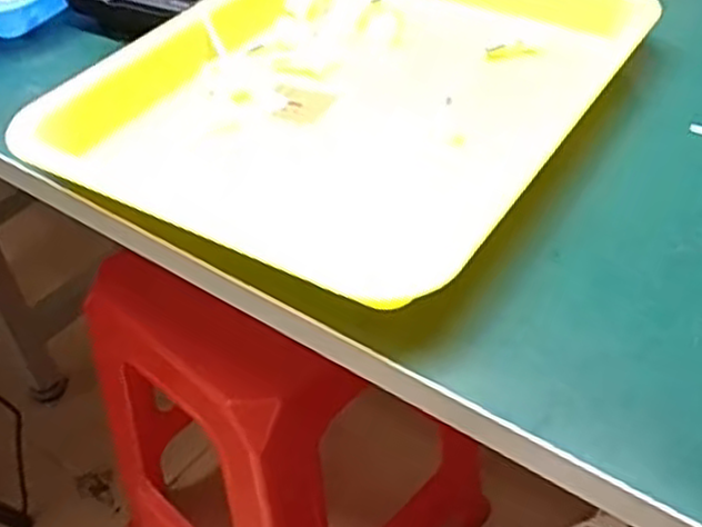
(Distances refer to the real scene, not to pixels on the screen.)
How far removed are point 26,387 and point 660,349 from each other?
111.3 centimetres

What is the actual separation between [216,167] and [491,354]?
195mm

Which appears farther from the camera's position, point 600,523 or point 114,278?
point 114,278

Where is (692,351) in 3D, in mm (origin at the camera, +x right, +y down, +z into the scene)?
(143, 37, 335)

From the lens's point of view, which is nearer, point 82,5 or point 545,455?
point 545,455

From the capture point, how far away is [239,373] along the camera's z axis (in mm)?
674

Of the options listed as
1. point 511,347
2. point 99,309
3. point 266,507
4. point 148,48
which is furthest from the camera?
point 99,309

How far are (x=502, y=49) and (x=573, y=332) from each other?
0.761ft

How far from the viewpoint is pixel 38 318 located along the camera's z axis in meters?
1.229

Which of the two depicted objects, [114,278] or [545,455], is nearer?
[545,455]

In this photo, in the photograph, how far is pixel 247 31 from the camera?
1.736 feet

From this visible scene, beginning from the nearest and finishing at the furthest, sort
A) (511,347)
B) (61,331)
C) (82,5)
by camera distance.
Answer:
(511,347), (82,5), (61,331)

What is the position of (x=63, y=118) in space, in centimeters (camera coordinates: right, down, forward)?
(-15.6, -7.9, 44.2)

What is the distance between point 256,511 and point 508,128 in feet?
1.438

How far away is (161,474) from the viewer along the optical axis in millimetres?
1108

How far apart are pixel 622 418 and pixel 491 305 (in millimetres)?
78

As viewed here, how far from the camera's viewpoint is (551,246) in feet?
1.273

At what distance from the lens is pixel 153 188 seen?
0.433m

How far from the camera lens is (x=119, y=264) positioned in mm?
755

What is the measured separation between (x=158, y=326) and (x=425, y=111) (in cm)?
37.1

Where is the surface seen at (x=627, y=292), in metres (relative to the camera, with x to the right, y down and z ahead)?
(0.125, 0.013, 0.364)

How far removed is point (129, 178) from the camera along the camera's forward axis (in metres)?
0.438

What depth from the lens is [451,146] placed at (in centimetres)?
44.7
